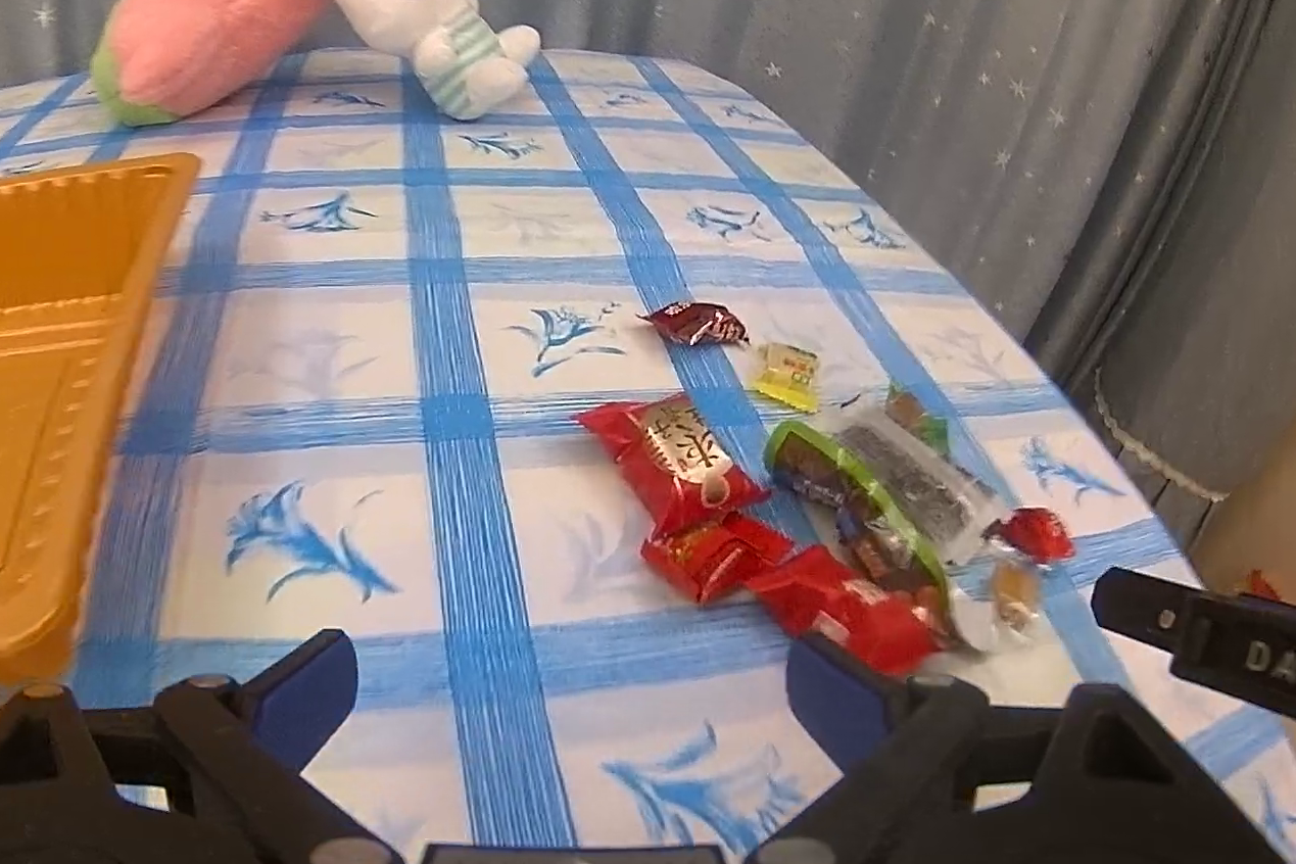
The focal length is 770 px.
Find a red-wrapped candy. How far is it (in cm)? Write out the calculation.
Pixel: (666, 451)
Opposite edges: (630, 485), (710, 430)
Apparent size = √((710 - 630)² + (485 - 430)²) = 97 px
Actual size ≈ 3.5 cm
Distance = focal length × actual size / apparent size = 770 × 3.5 / 97 = 27.8 cm
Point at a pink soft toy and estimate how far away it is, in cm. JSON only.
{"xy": [206, 18], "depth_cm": 42.3}
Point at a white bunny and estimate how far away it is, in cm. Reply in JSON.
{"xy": [404, 0], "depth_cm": 44.1}
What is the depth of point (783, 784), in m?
0.208
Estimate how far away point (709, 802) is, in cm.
20.2
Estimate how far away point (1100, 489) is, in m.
0.328
